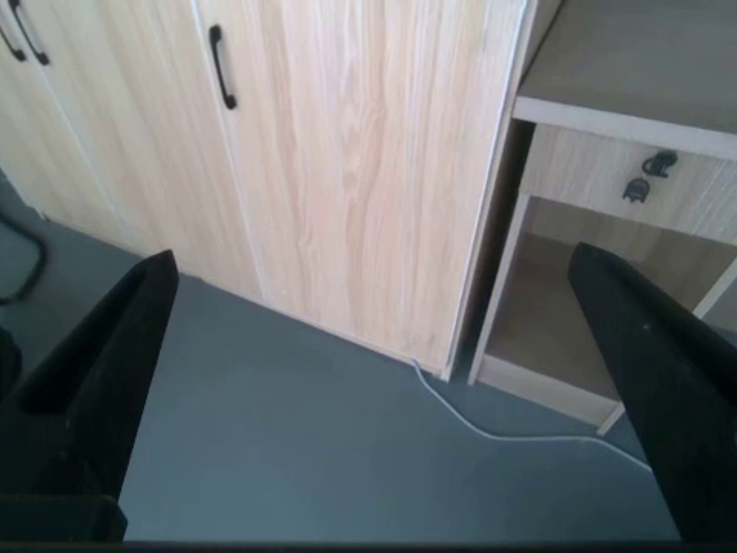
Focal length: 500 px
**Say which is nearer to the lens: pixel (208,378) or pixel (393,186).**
pixel (393,186)

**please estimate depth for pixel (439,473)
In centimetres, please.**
99.0

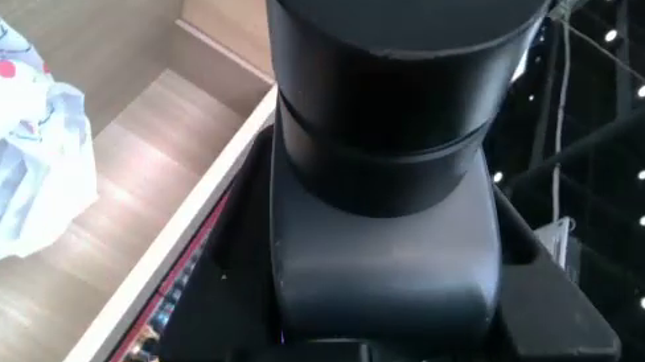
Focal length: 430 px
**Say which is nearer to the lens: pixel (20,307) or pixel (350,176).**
pixel (350,176)

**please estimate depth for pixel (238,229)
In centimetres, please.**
8.6

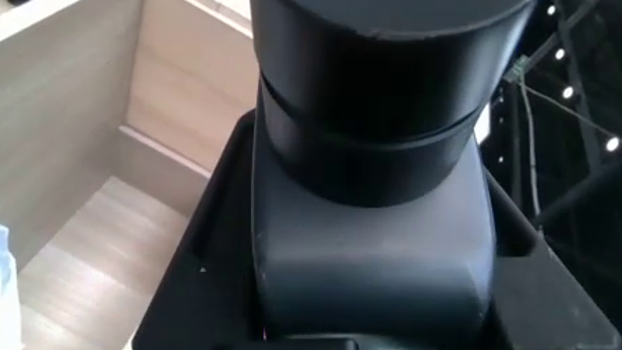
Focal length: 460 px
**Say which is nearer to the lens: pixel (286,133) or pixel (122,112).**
pixel (286,133)

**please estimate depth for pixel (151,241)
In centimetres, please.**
83.3

